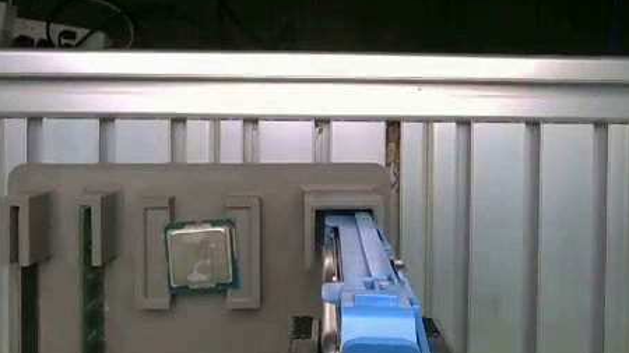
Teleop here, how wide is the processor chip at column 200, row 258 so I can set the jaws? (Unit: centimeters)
Maybe 3.6 cm.
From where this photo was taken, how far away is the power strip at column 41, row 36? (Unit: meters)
Looks like 1.097 m.
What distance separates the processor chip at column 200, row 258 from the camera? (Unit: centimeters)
Looks like 28.8 cm.
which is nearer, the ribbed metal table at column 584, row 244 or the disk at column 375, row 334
the disk
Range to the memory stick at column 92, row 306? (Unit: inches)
Looks like 11.2 in.
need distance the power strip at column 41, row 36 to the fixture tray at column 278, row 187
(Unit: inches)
That's roughly 39.0 in.
